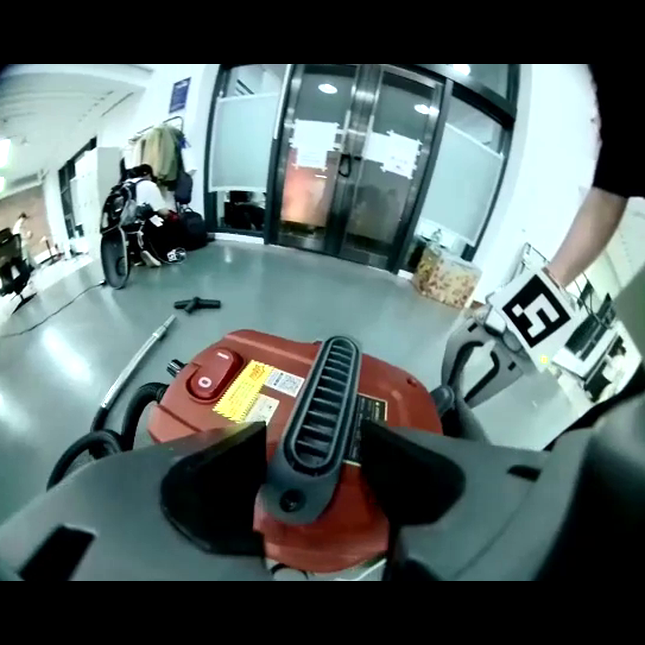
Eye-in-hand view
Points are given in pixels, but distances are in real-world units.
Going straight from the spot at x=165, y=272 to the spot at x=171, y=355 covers 40.3 inches.
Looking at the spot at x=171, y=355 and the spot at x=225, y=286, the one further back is the spot at x=225, y=286.
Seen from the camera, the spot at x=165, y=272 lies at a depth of 45.6 inches.
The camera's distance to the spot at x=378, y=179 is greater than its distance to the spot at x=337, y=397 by 61.0 inches.
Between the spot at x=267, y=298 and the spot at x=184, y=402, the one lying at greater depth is the spot at x=267, y=298.
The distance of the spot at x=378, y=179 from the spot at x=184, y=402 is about 92.8 inches.
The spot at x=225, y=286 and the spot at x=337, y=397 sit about 49.1 inches from each other.
